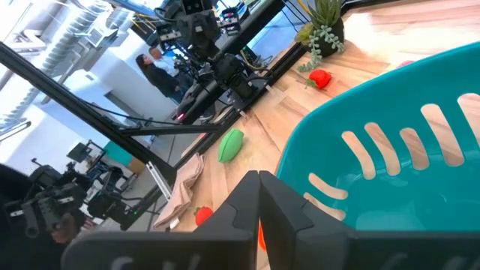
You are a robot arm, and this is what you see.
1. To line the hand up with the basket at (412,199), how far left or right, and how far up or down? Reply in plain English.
Needs 149 mm to the right and 75 mm down to point at the basket.
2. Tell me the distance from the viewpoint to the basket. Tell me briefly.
220 mm.
